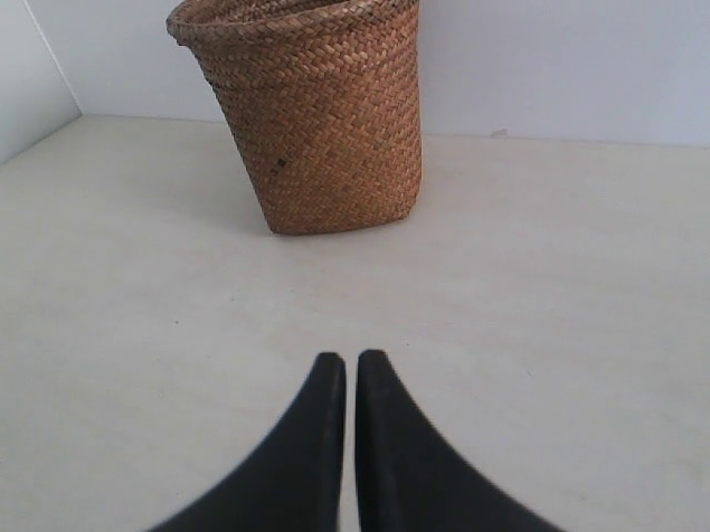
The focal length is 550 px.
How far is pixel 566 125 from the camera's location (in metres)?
0.650

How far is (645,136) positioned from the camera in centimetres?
61.8

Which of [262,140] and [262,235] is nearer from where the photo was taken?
[262,140]

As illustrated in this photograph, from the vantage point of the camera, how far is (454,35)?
63.4 cm

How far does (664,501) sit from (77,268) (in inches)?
24.37

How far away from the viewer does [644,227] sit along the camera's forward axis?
0.522 m

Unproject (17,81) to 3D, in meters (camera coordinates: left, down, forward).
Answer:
(0.590, -0.324, 0.959)

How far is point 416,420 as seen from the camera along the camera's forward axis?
0.089 m

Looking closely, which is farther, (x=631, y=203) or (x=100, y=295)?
(x=100, y=295)

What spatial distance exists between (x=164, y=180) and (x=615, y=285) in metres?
0.607

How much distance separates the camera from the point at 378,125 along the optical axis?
0.525m

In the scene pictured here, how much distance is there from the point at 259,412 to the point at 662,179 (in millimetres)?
462

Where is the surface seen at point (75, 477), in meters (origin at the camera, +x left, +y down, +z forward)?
(0.213, 0.161, 0.431)

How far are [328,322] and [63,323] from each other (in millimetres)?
288

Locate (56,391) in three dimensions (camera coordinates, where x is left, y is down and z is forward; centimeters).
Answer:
(26.9, 11.3, 50.5)

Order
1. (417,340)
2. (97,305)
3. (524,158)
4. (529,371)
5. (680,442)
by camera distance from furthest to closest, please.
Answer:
(524,158)
(97,305)
(417,340)
(529,371)
(680,442)

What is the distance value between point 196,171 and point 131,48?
0.276 meters

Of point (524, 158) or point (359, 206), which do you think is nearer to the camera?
point (359, 206)

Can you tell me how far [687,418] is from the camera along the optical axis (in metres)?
0.372

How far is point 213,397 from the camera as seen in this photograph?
46.5cm

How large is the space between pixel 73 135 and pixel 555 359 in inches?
37.09

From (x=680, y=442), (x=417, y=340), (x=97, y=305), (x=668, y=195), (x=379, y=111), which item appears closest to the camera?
(x=680, y=442)

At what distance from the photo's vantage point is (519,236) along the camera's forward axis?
0.547 meters
